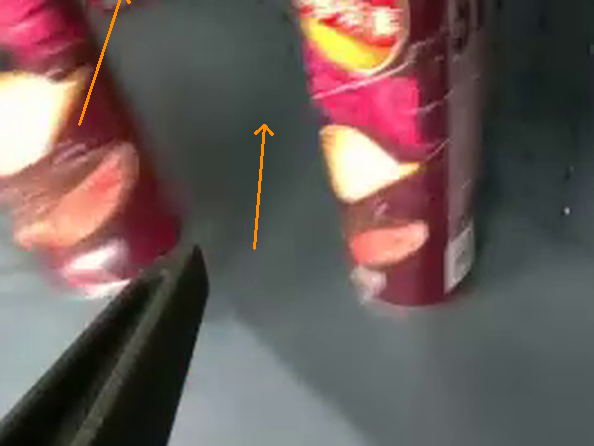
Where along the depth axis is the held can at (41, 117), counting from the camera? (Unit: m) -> 0.256m
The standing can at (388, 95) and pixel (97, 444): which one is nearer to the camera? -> pixel (97, 444)
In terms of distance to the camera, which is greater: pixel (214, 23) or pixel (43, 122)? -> pixel (214, 23)
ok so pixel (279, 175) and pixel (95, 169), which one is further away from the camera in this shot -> pixel (279, 175)
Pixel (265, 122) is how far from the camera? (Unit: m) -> 0.487m
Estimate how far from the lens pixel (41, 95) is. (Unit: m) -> 0.252m
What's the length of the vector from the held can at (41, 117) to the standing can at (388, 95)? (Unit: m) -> 0.114m
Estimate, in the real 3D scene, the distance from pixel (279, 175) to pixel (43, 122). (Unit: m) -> 0.210m
